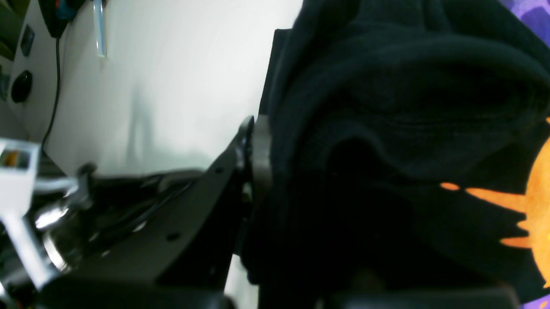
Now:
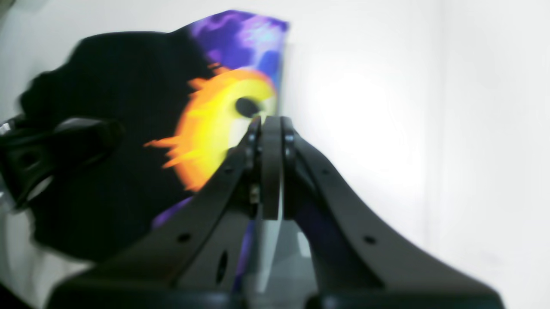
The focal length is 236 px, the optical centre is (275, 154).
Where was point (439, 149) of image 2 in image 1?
out of view
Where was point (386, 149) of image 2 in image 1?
out of view
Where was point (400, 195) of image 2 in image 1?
out of view
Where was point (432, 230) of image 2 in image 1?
out of view
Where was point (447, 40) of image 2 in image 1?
out of view
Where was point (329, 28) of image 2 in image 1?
out of view
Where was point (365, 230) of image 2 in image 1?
on the gripper
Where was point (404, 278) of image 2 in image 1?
on the gripper
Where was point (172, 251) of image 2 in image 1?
on the gripper
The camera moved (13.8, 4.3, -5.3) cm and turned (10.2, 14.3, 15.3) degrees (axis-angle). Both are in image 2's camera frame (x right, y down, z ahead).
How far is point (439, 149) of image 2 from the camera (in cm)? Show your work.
In image 1: out of view, so can't triangulate
Estimated depth: about 16.8 cm
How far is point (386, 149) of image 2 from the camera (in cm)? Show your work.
In image 1: out of view, so can't triangulate
Estimated depth: about 17.7 cm
